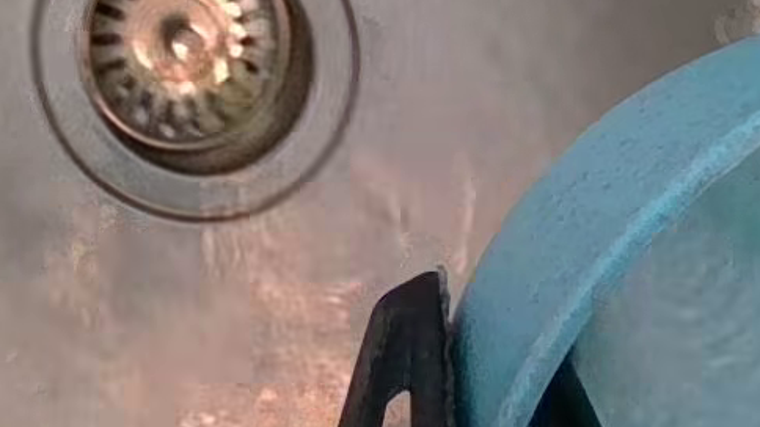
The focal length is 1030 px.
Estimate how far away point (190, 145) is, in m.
0.369
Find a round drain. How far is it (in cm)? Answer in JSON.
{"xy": [193, 49], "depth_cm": 36.4}
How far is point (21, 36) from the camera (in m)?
0.344
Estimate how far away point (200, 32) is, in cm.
36.3
